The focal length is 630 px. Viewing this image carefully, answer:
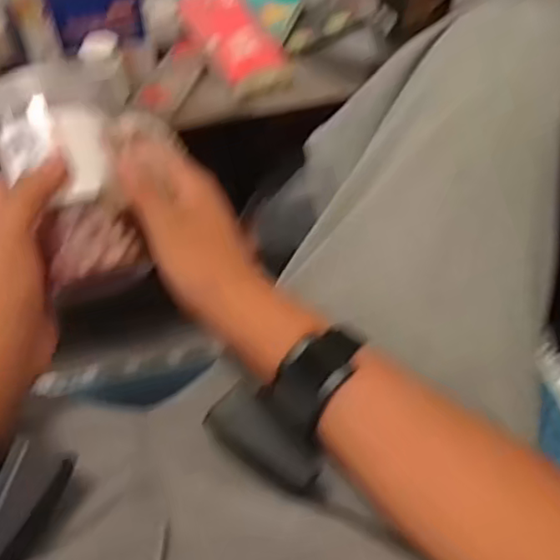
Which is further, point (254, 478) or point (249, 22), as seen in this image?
point (249, 22)

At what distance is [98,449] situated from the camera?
388 millimetres

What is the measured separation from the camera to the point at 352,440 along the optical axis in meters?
0.357

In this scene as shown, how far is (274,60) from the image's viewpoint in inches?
29.53

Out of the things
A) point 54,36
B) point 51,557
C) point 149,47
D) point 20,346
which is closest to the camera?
point 51,557

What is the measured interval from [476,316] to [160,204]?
22.0 cm

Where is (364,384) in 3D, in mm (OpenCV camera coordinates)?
(48, 60, 365)

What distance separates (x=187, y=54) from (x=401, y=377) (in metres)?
0.527

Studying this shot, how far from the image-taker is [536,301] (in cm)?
44.9

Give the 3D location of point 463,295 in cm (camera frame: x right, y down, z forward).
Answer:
(12.3, 1.0, 42.6)

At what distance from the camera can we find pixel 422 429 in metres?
0.346

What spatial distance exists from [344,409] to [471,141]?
209 mm

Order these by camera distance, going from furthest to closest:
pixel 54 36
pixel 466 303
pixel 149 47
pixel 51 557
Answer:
pixel 149 47
pixel 54 36
pixel 466 303
pixel 51 557

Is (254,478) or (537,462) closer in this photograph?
(537,462)

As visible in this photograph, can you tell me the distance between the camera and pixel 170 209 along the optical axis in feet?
1.322

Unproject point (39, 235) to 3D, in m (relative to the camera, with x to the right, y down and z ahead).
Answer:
(-0.151, -0.028, 0.395)

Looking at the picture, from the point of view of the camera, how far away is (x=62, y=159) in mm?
402

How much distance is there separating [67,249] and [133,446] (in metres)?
0.129

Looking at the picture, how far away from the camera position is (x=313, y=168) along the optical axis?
627mm

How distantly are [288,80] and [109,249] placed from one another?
16.01 inches

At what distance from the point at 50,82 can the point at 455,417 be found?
34.3 cm

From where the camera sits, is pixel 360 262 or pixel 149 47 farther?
pixel 149 47
